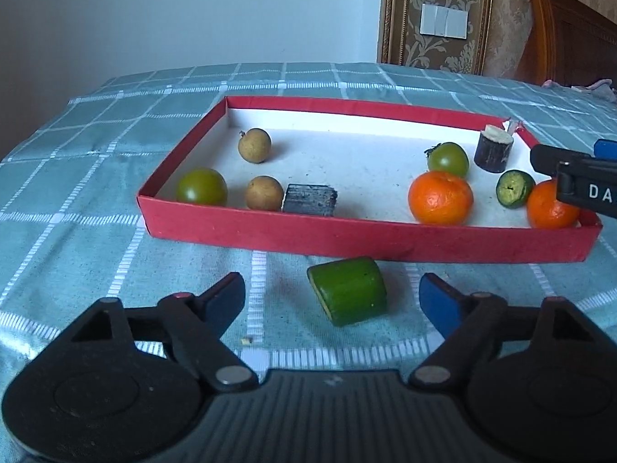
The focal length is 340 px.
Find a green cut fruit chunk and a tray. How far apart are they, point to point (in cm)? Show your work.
Green cut fruit chunk: at (349, 287), depth: about 14.9 cm
Tray: at (365, 150), depth: about 31.7 cm
Gap across the image: about 8.7 cm
Depth gap = 31.7 - 14.9 = 16.8 cm
Total distance = sqrt(gap across the image^2 + depth gap^2) = sqrt(8.7^2 + 16.8^2) = 18.9 cm
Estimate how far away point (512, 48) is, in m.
1.066
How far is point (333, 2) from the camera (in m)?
0.801
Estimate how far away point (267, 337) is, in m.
0.154
